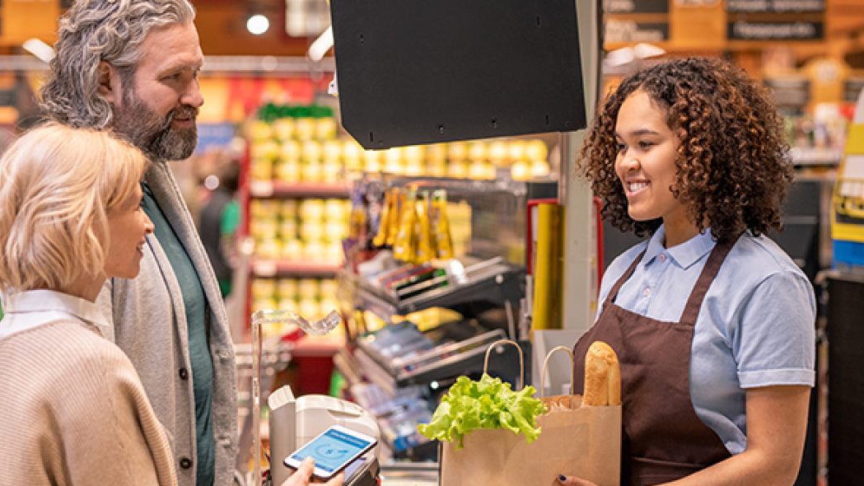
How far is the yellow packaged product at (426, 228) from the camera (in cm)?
386.5
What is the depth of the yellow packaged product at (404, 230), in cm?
391.2
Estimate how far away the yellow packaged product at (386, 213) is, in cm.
421.1
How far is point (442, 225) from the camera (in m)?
3.826
